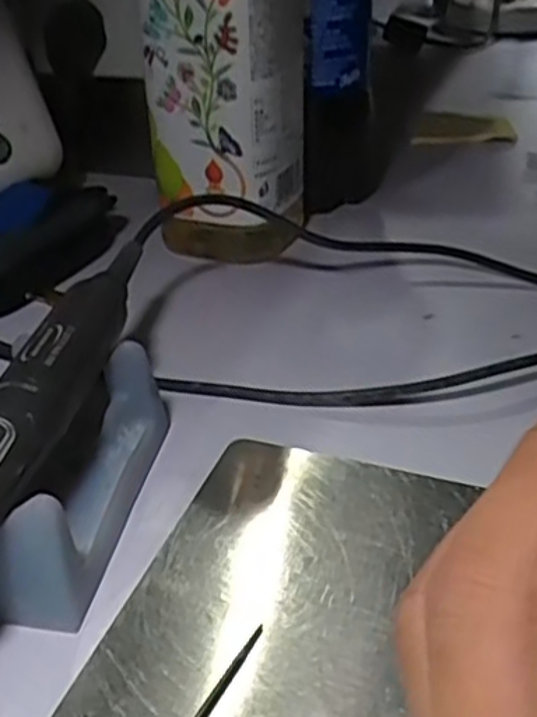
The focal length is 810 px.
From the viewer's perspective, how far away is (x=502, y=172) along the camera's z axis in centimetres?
59.6

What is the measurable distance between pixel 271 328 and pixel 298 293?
0.027 meters

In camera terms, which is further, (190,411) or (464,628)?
(190,411)

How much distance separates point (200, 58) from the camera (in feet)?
1.342

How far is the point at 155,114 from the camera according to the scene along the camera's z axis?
1.431ft

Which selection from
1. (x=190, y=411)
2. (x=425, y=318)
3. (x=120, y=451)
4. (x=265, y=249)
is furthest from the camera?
(x=265, y=249)

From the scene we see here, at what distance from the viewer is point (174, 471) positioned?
0.300 metres

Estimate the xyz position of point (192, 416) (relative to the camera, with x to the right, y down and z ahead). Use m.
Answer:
(-0.032, 0.024, 0.333)

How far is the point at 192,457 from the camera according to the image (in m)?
0.307

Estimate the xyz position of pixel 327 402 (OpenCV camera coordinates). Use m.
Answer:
(0.024, 0.018, 0.331)

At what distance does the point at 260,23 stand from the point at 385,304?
0.147m

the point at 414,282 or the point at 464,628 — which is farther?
the point at 414,282

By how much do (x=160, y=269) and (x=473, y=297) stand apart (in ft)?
0.555

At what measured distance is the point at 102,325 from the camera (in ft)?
1.006

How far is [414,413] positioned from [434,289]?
0.398 feet

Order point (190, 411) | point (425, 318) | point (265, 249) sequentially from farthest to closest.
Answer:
point (265, 249) → point (425, 318) → point (190, 411)

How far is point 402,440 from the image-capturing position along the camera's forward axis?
1.052ft

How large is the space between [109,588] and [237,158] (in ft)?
0.826

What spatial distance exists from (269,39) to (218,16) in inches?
1.05

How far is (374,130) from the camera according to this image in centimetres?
56.7

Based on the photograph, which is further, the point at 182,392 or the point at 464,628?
the point at 182,392

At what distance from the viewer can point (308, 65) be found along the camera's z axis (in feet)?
1.577

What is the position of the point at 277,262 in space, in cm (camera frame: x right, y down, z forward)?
(0.5, -5.3, 46.0)
